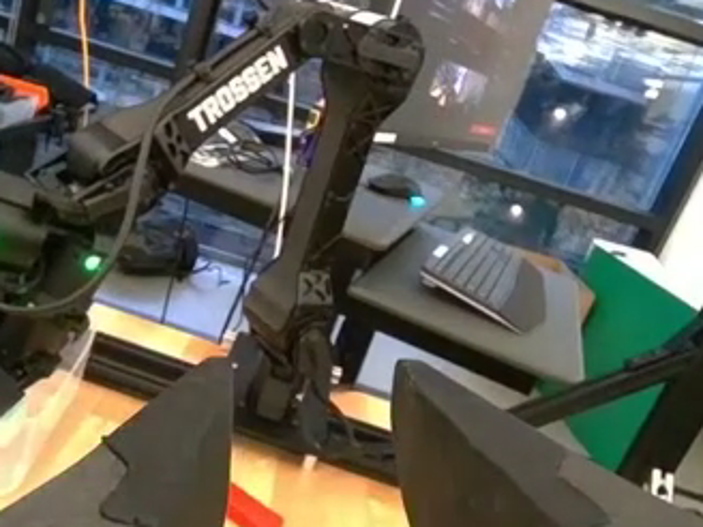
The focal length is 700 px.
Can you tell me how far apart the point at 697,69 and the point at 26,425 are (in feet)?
12.17

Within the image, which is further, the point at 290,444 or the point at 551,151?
the point at 551,151

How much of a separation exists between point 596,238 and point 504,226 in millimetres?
468

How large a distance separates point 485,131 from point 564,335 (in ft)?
1.40

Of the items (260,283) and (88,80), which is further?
(88,80)

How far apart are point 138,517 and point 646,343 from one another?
3150 mm

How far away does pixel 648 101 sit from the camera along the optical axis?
3.57 metres

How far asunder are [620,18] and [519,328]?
2817mm

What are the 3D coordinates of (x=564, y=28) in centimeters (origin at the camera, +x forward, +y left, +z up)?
(346.8, -99.3, 111.5)

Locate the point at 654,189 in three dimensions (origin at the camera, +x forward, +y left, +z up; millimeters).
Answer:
(3685, -1483, 366)

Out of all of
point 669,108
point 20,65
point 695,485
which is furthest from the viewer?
point 669,108

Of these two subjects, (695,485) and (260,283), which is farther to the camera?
(695,485)

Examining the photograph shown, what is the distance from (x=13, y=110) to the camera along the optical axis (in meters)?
1.90

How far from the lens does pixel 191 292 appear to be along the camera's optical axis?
9.964 feet

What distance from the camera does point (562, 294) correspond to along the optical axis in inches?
57.27

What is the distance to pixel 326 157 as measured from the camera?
623mm

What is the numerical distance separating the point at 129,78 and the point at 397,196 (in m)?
2.45

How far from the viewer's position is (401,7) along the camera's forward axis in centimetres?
89.0

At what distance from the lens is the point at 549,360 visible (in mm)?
1057

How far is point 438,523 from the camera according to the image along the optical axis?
87mm

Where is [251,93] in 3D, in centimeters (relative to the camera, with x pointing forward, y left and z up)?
(55.0, 8.1, 13.6)

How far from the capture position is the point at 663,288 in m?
2.98

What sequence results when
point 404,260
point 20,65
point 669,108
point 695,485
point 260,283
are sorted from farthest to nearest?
point 669,108, point 695,485, point 20,65, point 404,260, point 260,283
